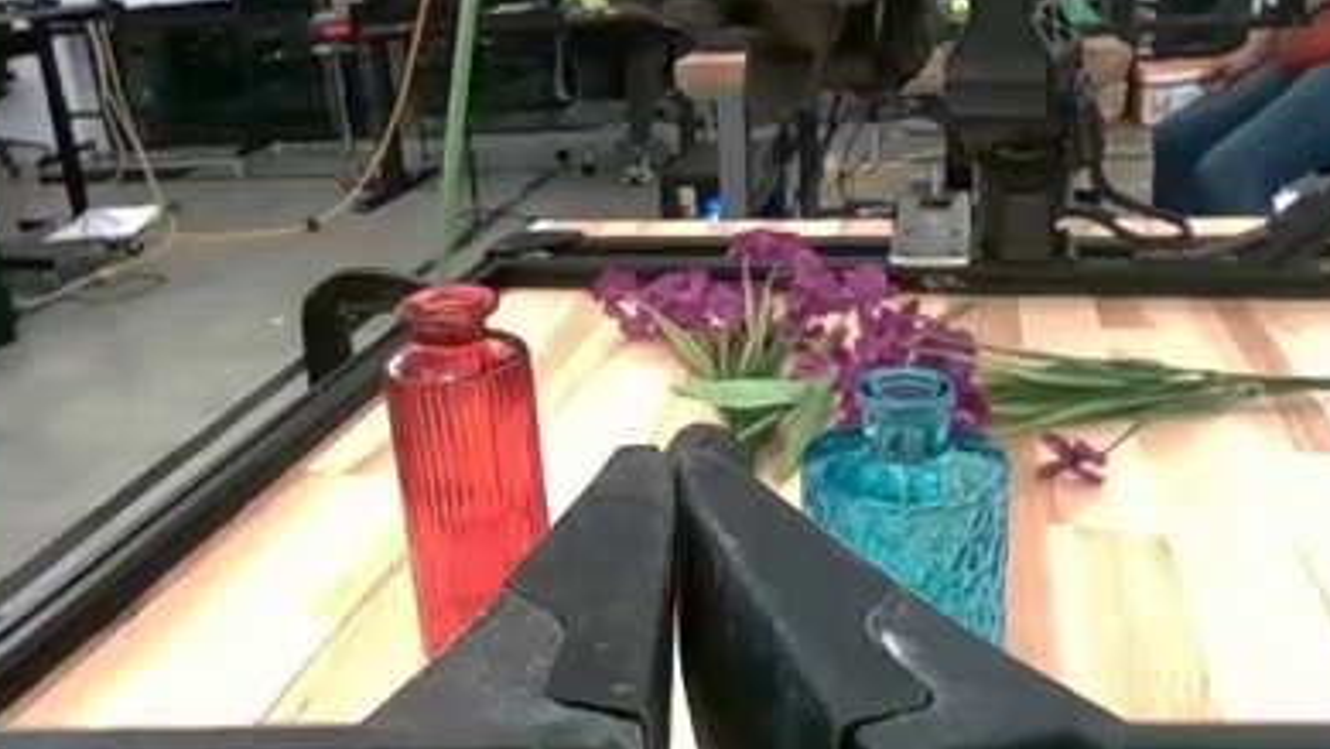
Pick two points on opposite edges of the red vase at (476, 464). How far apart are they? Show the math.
Actual span ≈ 4.8 cm
Opposite edges: (401, 475), (539, 455)
Span in the image = sqrt((539 - 401)^2 + (475 - 455)^2) = 139 px
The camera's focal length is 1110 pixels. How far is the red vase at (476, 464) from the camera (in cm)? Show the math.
Distance from the camera = focal length * actual span / span in the image = 1110 * 4.8 / 139 = 38.3 cm
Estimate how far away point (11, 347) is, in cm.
359.2
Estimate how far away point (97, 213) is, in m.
4.654
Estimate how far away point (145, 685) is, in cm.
40.8
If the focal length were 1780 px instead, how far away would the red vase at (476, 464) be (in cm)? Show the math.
Distance from the camera = focal length * actual span / span in the image = 1780 * 4.8 / 139 = 61.5 cm
